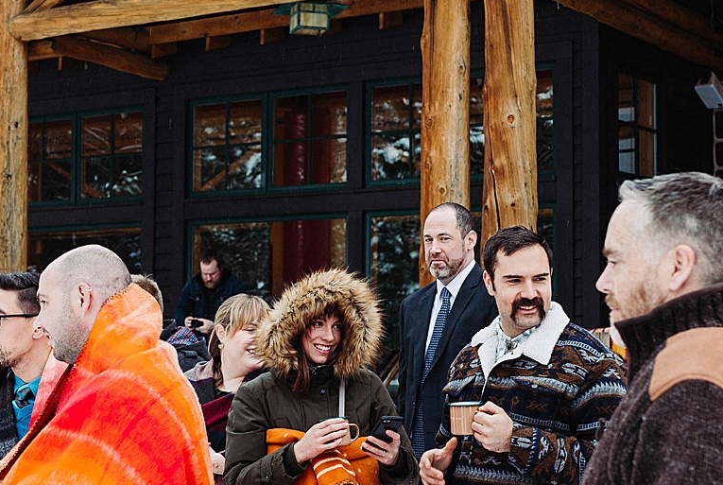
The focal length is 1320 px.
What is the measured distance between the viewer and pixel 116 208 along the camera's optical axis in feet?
44.1

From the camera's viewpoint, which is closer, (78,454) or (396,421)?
(78,454)

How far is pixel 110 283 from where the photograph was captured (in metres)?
3.45

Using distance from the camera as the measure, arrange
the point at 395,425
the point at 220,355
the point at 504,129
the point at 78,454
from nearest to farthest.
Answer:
the point at 78,454, the point at 395,425, the point at 220,355, the point at 504,129

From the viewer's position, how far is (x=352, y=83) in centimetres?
1193

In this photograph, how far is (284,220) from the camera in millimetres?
12352

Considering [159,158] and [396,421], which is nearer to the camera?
[396,421]

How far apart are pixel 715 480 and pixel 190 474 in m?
1.53

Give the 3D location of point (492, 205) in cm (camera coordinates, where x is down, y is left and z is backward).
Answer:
(-21, -74, -745)

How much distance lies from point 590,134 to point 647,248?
8.07 metres

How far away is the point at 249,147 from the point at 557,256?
12.1 feet

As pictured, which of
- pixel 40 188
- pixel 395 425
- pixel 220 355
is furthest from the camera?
pixel 40 188

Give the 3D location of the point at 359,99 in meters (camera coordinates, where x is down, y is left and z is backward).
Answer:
(-1.28, 0.02, -11.85)

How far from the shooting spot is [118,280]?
11.4 ft

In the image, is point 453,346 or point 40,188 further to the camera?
point 40,188

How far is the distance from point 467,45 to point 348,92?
4.25 m

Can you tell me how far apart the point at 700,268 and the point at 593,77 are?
8.17 m

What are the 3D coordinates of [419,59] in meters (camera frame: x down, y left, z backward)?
(-1.60, -0.50, -11.59)

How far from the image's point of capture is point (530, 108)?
24.5 feet

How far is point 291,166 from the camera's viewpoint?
42.0 feet

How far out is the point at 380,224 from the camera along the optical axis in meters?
11.9

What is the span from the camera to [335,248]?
1301 cm

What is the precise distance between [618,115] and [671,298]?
870 cm
